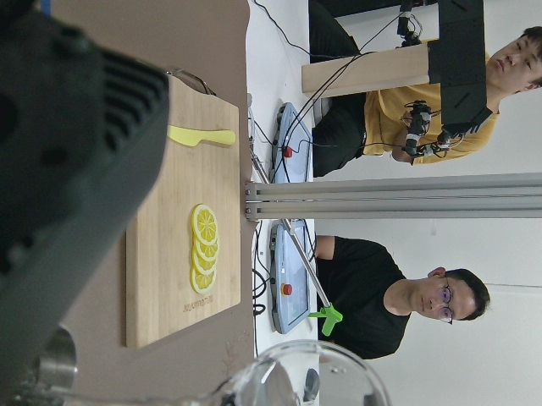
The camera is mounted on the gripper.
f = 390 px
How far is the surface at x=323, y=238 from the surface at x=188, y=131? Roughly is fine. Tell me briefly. About 111 centimeters apart.
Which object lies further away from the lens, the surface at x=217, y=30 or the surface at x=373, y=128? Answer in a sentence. I'd go with the surface at x=373, y=128.
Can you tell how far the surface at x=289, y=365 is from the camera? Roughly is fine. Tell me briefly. Somewhere near 17 centimeters.
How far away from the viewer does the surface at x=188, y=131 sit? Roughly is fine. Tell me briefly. Somewhere near 52 centimeters.
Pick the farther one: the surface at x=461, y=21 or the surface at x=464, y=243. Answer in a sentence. The surface at x=464, y=243 sits farther back.
